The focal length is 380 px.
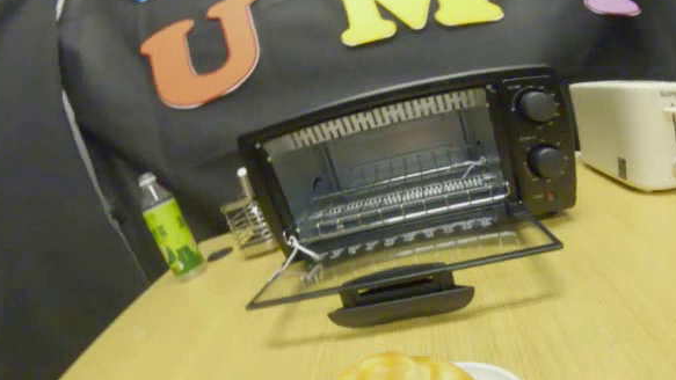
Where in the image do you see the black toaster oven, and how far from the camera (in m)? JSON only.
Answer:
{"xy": [416, 158], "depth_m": 0.605}

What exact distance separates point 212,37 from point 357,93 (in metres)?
0.399

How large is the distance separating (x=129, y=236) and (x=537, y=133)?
39.02 inches

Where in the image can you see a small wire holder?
(246, 219)

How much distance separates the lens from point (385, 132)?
616 mm

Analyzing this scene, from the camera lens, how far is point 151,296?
59.9 cm

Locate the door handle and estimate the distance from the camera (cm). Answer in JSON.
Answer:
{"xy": [401, 297], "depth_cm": 26.5}

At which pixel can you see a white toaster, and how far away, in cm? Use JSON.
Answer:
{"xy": [640, 134], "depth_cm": 34.4}

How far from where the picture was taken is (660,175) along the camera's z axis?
1.119 feet

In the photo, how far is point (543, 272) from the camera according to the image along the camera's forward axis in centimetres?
27.3

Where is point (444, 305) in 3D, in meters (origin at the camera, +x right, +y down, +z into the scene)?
(0.078, 0.095, 0.256)

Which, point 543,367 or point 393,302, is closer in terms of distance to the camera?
point 543,367

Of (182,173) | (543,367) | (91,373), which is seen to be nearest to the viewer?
(543,367)

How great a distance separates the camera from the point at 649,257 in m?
0.237

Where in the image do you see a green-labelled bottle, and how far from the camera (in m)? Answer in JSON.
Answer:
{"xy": [169, 227], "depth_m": 0.576}

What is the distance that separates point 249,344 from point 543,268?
275mm

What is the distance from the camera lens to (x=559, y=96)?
32.4cm

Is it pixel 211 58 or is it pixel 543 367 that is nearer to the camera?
pixel 543 367

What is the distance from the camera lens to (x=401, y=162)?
61.2 cm

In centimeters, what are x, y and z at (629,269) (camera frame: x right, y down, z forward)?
(23.1, 5.7, 23.3)

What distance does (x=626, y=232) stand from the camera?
291 millimetres

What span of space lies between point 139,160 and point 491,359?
36.78 inches
